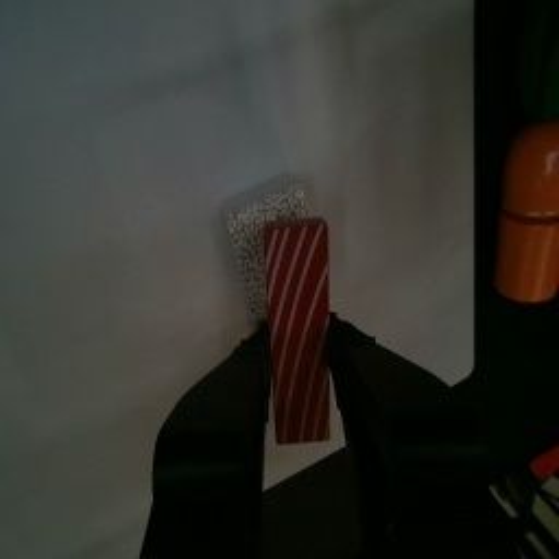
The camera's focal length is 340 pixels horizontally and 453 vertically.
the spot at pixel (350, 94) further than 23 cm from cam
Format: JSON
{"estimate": false}

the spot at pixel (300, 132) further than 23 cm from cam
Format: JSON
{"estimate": false}

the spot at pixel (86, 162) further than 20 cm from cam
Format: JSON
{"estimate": false}

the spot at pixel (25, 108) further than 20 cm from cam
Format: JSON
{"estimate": false}

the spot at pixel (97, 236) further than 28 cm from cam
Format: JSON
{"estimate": false}

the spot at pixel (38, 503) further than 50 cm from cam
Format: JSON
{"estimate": false}

